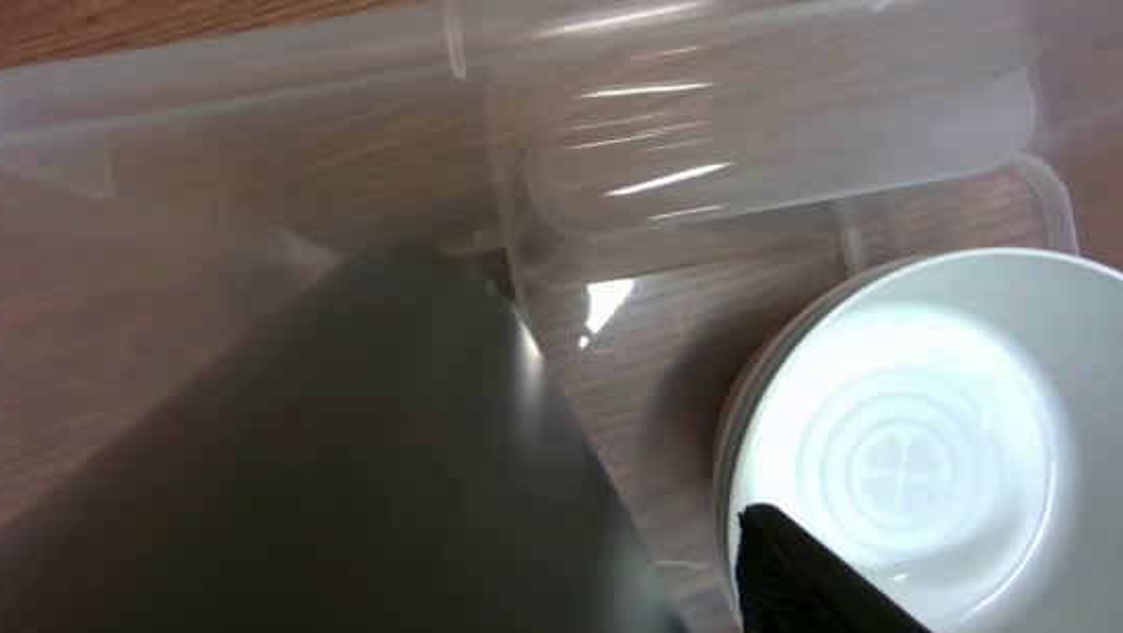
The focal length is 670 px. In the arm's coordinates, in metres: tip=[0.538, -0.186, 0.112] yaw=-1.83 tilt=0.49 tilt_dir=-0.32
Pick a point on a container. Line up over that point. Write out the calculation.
Container: at (699, 132)
Where the gripper would land: (549, 415)
Error right in the image ≈ 0.046 m
Error up in the image ≈ 0.089 m
Image right, in the arm's axes = (cos(yaw), sin(yaw)) = (cos(-1.83), sin(-1.83)) = (-0.256, -0.967)
Image up, in the arm's axes = (-sin(yaw), cos(yaw)) = (0.967, -0.256)
Move = error right * image right + error up * image up = 0.046 * (-0.256, -0.967) + 0.089 * (0.967, -0.256) = (0.074, -0.067) m
New position = tip + move = (0.538, -0.186) + (0.074, -0.067) = (0.612, -0.253) m
Distance to move = sqrt(0.074^2 + (-0.067)^2) = 0.100 m
Already lined up (within 0.02 m)? 0.100 >= 0.02, so no
